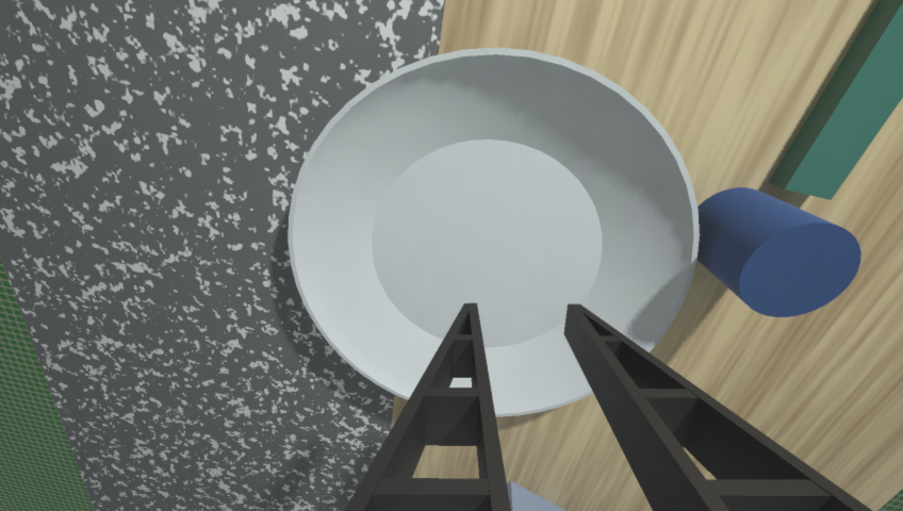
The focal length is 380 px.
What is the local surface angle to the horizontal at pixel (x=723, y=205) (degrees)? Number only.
90
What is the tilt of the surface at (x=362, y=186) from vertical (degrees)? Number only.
65
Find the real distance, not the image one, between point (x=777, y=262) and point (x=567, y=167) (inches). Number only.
3.6
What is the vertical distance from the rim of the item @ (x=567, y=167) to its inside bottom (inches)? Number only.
0.8
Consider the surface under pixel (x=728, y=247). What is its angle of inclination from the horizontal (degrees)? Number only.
90
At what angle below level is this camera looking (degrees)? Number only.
64
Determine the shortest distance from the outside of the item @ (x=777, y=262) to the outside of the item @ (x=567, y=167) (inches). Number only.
0.2
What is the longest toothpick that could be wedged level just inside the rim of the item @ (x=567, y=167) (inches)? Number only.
7.6
